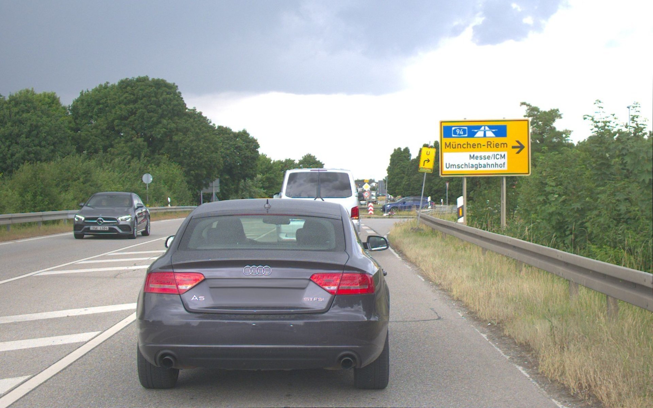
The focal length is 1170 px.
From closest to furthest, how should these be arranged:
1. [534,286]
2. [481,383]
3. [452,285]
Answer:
[481,383] → [534,286] → [452,285]

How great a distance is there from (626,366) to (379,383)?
1817 millimetres

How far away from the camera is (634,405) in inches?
293

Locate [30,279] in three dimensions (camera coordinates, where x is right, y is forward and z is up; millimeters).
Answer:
(-4711, 18673, -1276)

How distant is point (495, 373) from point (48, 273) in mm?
12106

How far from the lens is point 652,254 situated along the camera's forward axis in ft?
57.5

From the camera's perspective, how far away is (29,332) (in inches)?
474

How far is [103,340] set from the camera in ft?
37.4

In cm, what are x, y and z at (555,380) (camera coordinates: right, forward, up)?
(177, 894, -138)

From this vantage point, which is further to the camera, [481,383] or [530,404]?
[481,383]

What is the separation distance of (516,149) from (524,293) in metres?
17.4

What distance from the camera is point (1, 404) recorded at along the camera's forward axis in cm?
807

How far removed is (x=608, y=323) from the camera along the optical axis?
10.9 meters

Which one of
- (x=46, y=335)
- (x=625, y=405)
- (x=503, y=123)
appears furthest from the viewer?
(x=503, y=123)

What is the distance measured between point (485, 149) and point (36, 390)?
76.7 ft

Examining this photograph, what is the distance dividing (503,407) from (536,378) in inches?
50.8

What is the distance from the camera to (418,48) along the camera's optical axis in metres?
30.8

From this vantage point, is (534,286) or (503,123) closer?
(534,286)

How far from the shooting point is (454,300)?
15.6m

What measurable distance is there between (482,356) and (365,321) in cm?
309

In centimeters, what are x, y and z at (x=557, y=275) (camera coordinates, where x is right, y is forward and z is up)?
(293, 1459, -94)

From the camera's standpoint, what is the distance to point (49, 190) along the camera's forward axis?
47.6 metres

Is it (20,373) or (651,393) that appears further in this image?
(20,373)
